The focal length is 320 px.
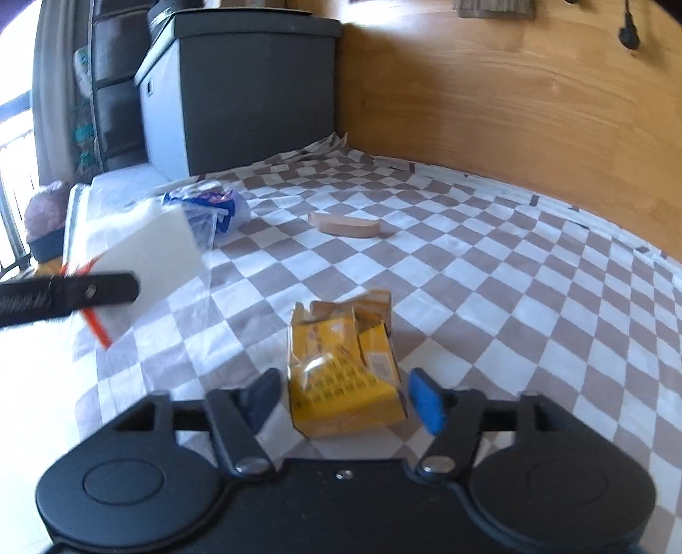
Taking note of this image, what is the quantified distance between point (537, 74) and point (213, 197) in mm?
491

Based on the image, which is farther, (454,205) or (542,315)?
(454,205)

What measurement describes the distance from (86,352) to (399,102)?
2.066 ft

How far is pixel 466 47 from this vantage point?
0.380m

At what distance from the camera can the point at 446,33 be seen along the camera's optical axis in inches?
15.27

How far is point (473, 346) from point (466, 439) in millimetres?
162

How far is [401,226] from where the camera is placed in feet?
1.232

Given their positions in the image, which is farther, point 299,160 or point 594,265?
point 299,160

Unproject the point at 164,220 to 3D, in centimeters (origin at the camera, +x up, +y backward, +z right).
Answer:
(4.8, -17.6, -11.9)

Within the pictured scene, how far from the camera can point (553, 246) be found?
34.4 centimetres

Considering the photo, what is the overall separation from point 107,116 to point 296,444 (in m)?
1.320

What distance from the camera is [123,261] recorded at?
15.0 cm

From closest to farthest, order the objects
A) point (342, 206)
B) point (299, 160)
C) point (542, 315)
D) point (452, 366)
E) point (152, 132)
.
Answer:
point (452, 366)
point (542, 315)
point (342, 206)
point (299, 160)
point (152, 132)

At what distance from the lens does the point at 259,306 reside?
249 mm

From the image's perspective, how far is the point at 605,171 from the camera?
0.318 meters

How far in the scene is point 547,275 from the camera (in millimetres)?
291

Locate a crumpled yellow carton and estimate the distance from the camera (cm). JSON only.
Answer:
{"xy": [343, 374], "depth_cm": 12.4}

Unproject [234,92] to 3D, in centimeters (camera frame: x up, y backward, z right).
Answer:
(37.9, -47.7, -21.3)
